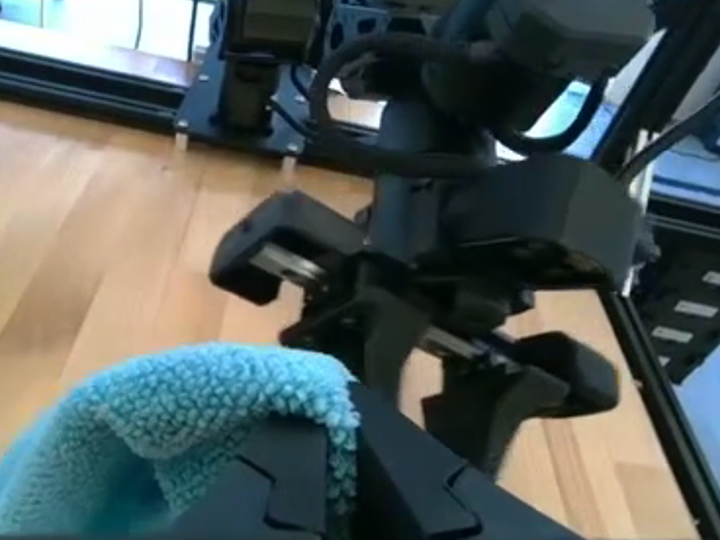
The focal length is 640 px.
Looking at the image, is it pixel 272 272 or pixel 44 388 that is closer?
pixel 272 272

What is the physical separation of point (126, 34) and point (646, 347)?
2.481 meters

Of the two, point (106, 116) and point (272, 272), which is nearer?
point (272, 272)

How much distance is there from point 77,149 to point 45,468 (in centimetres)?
53.7

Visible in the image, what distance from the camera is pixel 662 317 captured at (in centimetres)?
75.8

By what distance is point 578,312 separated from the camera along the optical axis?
59.0cm

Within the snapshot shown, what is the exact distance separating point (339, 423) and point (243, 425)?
0.015 metres

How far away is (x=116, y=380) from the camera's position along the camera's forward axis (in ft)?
0.308

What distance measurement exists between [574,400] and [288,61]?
40.9 centimetres

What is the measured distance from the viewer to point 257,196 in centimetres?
58.7

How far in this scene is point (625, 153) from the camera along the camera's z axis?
2.099ft

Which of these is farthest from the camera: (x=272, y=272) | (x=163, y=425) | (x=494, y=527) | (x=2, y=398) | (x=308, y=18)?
(x=308, y=18)

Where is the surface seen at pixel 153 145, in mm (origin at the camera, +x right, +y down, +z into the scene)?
(-203, -122, 607)

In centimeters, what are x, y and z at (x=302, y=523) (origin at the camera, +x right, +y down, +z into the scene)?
(-0.6, 2.4, 5.9)

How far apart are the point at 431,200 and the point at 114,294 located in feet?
0.929

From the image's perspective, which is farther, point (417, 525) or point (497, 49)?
point (497, 49)

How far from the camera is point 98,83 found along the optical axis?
2.083 ft

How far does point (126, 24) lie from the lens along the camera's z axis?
2559 millimetres

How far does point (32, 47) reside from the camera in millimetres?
646

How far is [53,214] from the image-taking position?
1.619 ft

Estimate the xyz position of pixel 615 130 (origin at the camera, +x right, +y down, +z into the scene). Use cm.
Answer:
(23.6, -13.0, 63.8)

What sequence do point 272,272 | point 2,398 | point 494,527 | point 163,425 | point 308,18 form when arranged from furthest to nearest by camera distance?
point 308,18
point 2,398
point 272,272
point 163,425
point 494,527

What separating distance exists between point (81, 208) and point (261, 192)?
6.52 inches
